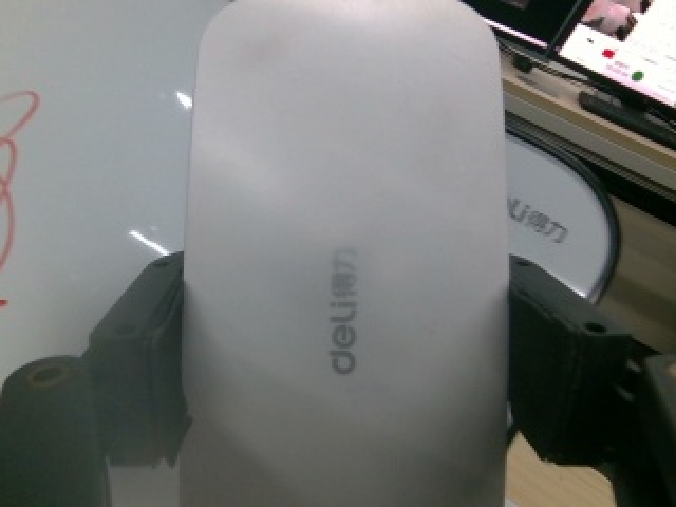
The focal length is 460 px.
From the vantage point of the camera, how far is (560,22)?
1431 mm

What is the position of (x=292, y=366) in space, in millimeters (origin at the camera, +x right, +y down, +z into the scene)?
(-8, 20, 82)

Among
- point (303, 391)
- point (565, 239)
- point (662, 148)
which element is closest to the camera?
point (303, 391)

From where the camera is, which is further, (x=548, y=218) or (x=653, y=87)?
(x=653, y=87)

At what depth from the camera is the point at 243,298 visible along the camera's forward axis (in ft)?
0.27

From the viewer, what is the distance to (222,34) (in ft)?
0.29

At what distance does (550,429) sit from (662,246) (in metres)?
1.50

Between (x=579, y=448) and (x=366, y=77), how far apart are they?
0.07 meters

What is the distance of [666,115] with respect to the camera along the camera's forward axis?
4.629 ft

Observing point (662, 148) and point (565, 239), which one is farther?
point (662, 148)

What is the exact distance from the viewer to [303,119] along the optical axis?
86 millimetres

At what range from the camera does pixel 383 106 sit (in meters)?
0.09

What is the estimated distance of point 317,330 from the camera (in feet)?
0.27

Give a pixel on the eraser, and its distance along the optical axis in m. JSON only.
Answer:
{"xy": [345, 241], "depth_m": 0.084}

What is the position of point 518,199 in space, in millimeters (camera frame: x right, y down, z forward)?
(56, -17, 149)

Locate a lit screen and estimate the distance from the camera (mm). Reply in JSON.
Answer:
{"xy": [672, 64], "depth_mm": 1359}

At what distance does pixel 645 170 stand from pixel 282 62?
1.39 meters

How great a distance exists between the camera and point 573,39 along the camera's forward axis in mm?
1426
